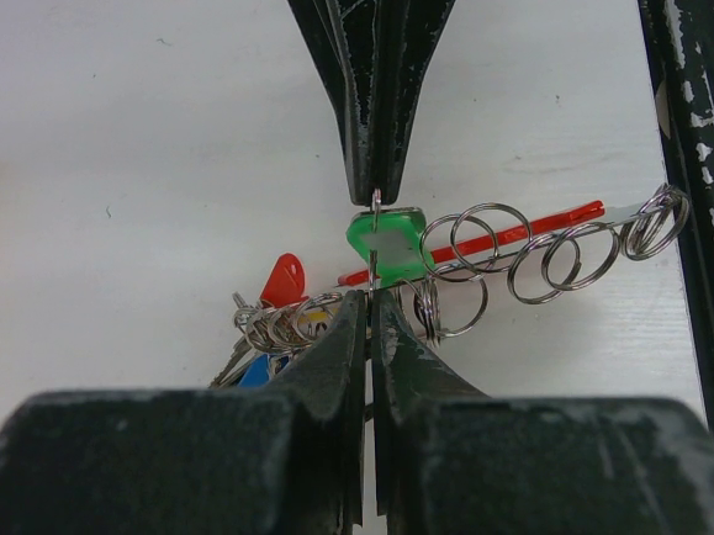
### Which direction, left or right, would you tug the red handle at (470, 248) to get it farther from the middle of the image?
right

### To slide the red handle away from the centre of the photo, which side of it should you push on, left or right?
left

### If the camera were focused on the red handle, would switching to the green-tagged key at (401, 226) mean focusing farther away?
no

